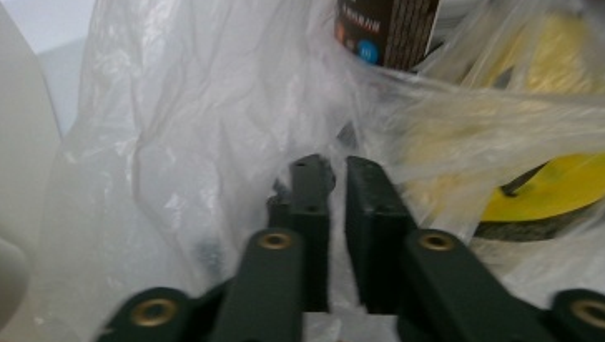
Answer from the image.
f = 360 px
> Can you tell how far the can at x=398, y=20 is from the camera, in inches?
It's roughly 5.2 inches from the lens.
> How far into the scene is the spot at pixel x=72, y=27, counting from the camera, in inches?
Somewhere near 8.0 inches.
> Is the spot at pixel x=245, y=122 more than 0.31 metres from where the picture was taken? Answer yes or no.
No.
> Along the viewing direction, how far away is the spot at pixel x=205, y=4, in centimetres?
The spot at pixel x=205, y=4 sits about 19.3 centimetres away.
